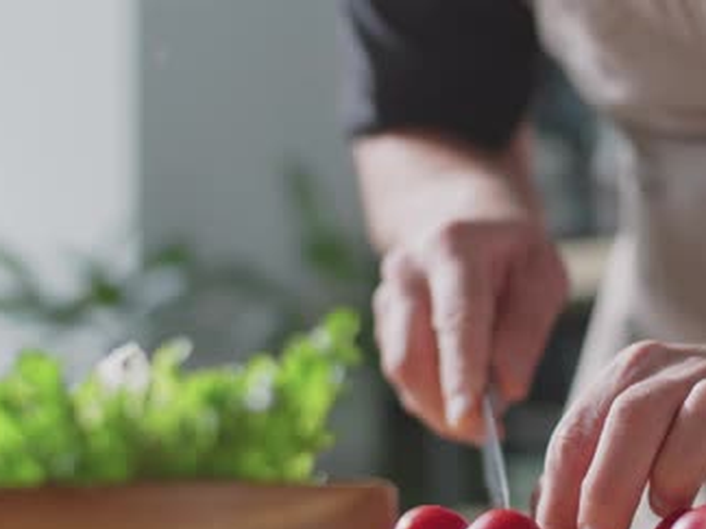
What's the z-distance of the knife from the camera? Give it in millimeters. 923
